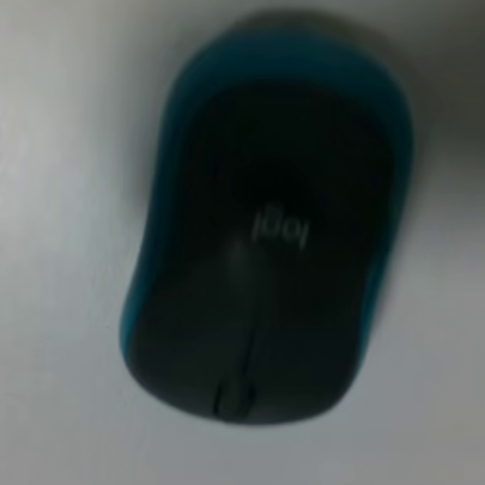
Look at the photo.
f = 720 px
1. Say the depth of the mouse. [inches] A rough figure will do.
6
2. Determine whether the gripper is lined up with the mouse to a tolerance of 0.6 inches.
no
